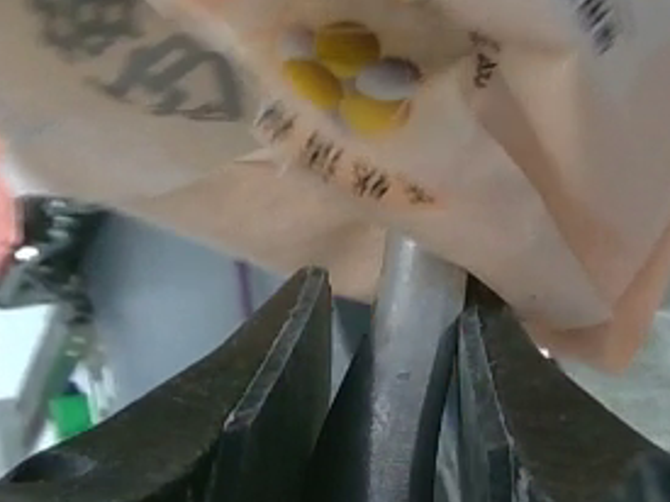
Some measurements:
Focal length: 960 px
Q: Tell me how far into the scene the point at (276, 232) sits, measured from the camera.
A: About 148 millimeters.
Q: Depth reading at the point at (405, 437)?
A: About 115 millimeters.
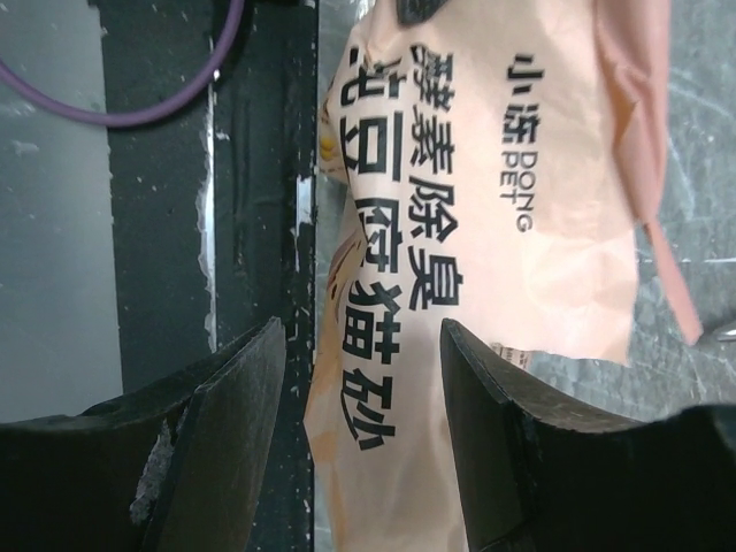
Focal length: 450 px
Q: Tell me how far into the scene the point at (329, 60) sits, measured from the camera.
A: About 284 millimeters.
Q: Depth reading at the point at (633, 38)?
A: About 161 millimeters.
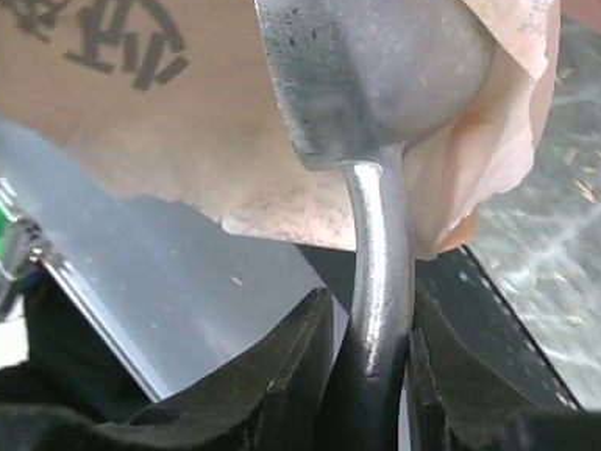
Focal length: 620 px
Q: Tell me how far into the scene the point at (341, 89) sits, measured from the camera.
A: About 104 millimeters.
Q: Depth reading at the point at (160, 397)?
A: About 734 millimeters.
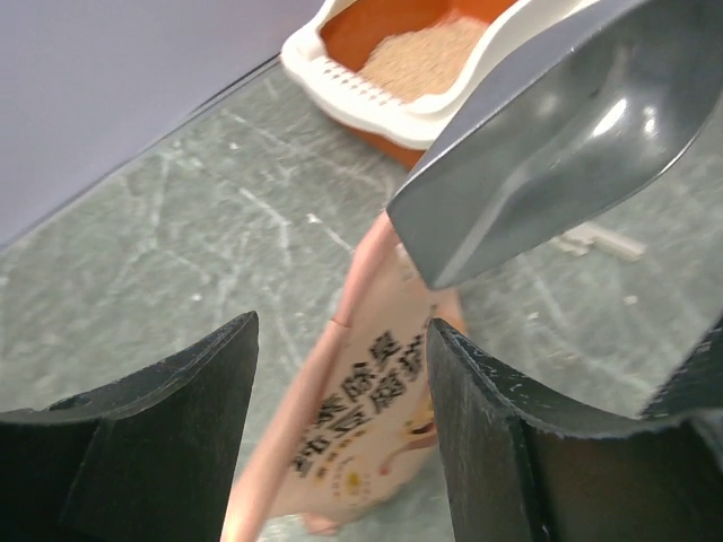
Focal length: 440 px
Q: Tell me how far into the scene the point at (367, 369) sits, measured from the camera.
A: About 273 millimeters.
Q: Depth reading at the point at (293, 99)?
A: About 705 millimeters.
